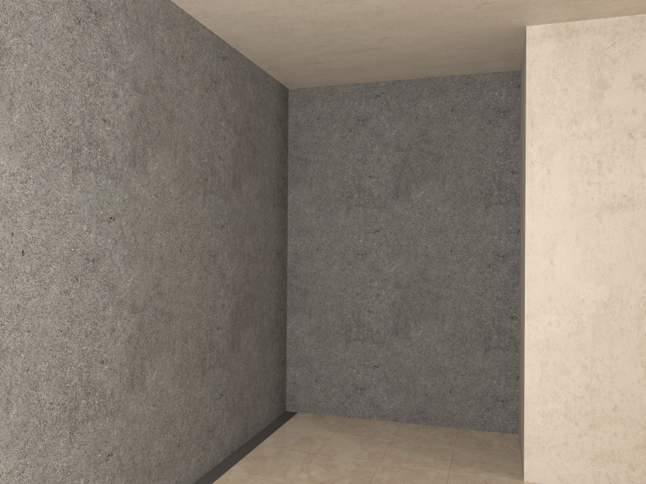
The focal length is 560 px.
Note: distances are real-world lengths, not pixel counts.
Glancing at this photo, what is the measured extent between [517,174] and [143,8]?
8.46 feet

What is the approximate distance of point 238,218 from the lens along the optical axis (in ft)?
11.5

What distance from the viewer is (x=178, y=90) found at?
9.36 ft

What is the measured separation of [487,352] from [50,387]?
2.83 metres

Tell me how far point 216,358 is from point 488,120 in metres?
2.42

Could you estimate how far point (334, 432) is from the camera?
151 inches

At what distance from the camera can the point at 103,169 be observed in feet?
7.58

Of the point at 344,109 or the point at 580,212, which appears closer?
the point at 580,212

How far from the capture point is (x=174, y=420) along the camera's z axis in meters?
2.83

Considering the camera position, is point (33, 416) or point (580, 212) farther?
point (580, 212)

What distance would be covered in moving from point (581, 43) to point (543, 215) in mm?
937

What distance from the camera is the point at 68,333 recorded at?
83.8 inches

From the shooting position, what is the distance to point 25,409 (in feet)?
6.36

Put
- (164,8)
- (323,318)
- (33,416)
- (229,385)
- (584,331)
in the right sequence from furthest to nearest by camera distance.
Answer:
1. (323,318)
2. (229,385)
3. (584,331)
4. (164,8)
5. (33,416)

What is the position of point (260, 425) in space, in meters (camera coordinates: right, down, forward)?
(-0.43, 1.27, 3.86)

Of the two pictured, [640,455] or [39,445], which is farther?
[640,455]

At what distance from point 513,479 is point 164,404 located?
1927 mm

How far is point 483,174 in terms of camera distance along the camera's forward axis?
3.91 m

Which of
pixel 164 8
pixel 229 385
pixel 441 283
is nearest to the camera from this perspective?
pixel 164 8

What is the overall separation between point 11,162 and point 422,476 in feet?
8.40

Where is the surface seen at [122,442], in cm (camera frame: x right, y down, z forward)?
(-87, 87, 244)

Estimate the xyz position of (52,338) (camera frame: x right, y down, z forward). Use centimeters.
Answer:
(-99, 36, 205)

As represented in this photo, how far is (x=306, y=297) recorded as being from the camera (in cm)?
429
